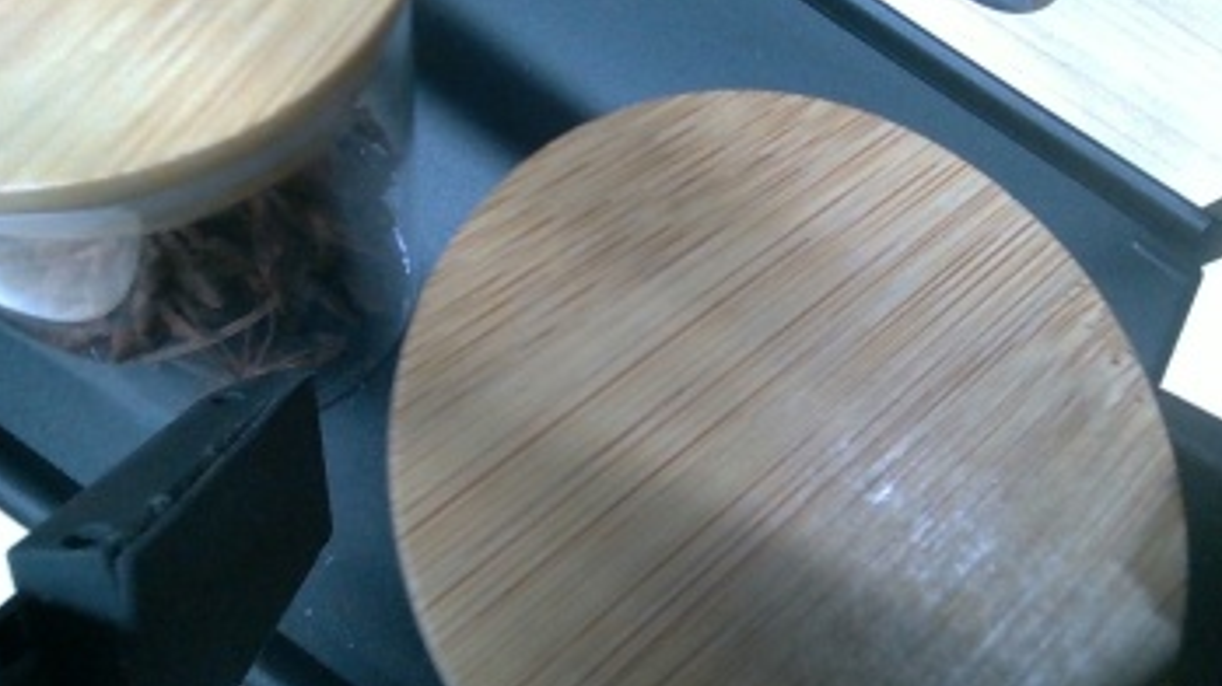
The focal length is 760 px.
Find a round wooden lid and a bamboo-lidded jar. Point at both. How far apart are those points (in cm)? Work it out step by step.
Round wooden lid: at (786, 498), depth ≈ 5.9 cm
Bamboo-lidded jar: at (131, 78), depth ≈ 6.0 cm
Difference across the image ≈ 6.1 cm
Depth difference = 6.0 - 5.9 = 0.1 cm
Total distance = √(difference across the image² + depth difference²) = √(6.1² + 0.1²) = 6.1 cm
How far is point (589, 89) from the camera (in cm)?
17.2
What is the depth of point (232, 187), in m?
0.067
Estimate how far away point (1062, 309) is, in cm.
6.8
